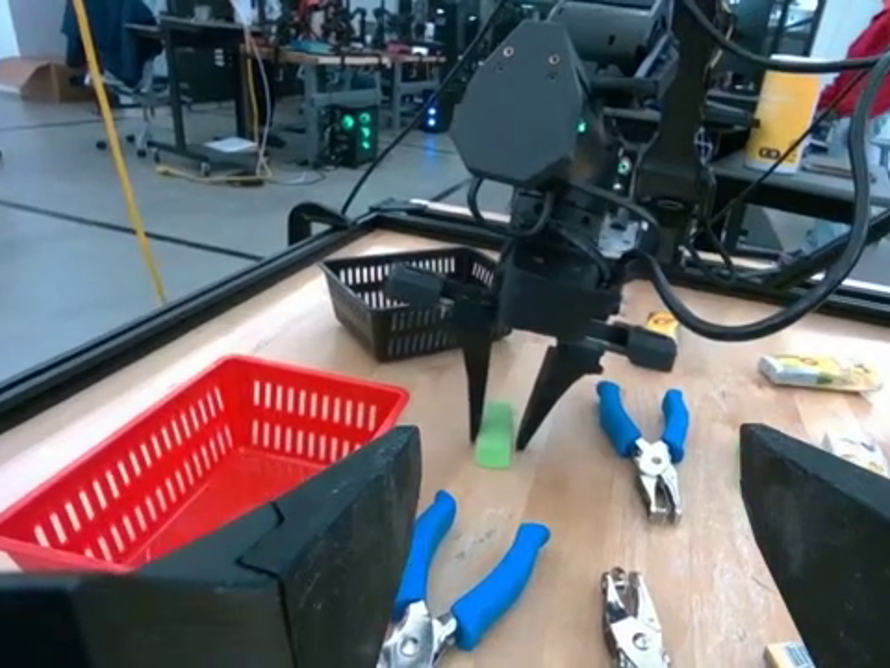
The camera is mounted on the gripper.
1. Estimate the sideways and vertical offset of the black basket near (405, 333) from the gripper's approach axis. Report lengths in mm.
left by 99 mm, down by 96 mm
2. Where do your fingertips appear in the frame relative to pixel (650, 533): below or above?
above
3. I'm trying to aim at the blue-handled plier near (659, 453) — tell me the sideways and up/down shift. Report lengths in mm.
right by 77 mm, down by 138 mm
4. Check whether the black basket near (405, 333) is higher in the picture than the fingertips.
yes
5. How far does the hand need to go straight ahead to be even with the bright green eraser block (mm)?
roughly 242 mm
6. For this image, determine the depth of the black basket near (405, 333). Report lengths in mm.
roughly 463 mm
